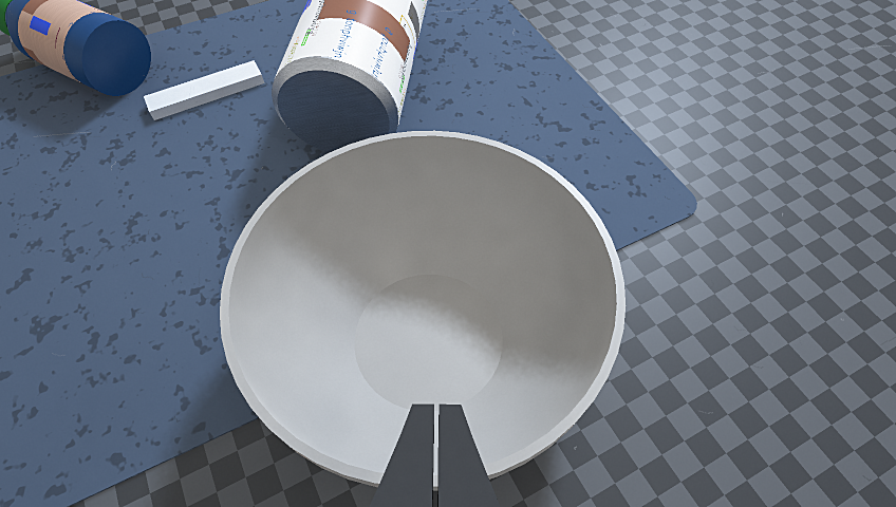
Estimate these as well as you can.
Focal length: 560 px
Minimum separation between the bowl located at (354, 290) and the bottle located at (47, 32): 18 cm
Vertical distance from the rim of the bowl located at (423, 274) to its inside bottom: 6 cm
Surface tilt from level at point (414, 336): 0 deg
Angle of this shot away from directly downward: 33 deg
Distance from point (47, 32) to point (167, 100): 7 cm
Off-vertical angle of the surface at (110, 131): 90 deg
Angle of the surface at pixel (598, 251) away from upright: 4 deg
